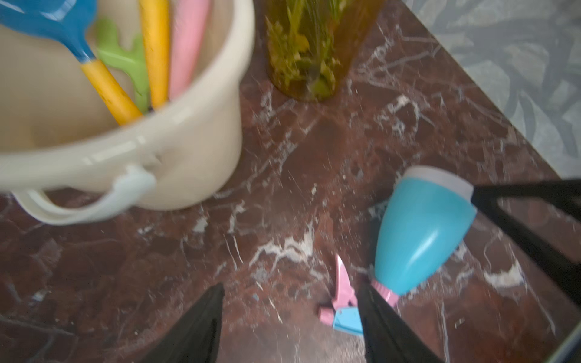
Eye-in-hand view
What translation, sideways and vertical only, points the jaws at the bucket near (150, 159) (millimetres)? Format: JSON Positive means left and up.
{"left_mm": 70, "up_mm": 50}

In this camera frame, is the pink handle near (190, 38) above or below where the gripper is pointing, i.e. should it move up or down? Format: JSON
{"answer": "up"}

How far must I push the gripper forward so the fingertips line up with the pink handle near (190, 38) (millimetres)? Format: JSON
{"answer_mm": 157}

